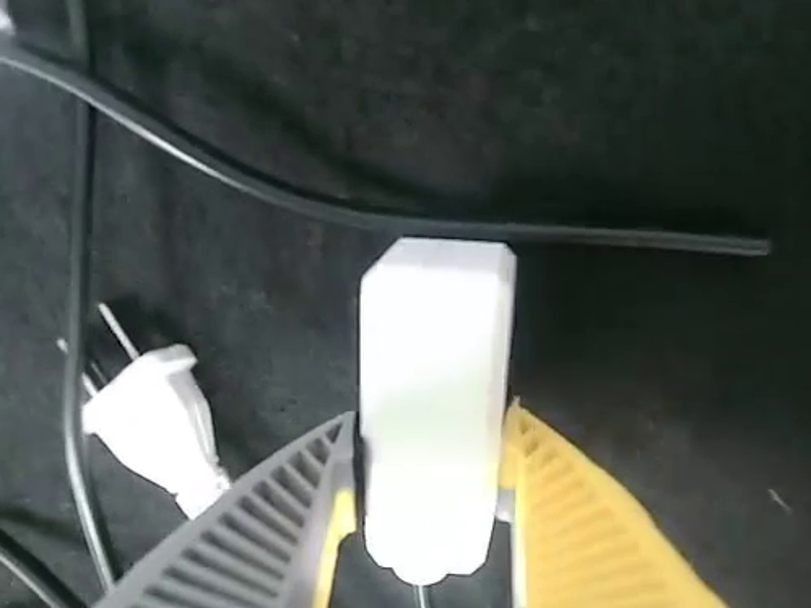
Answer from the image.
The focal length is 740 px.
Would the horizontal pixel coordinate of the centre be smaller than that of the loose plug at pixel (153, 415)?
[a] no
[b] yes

a

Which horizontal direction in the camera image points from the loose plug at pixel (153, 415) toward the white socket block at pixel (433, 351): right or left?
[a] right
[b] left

a

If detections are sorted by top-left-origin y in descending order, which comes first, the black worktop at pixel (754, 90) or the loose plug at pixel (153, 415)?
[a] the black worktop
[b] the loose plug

b

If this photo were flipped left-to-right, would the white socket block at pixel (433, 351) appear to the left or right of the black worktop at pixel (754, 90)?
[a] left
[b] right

b

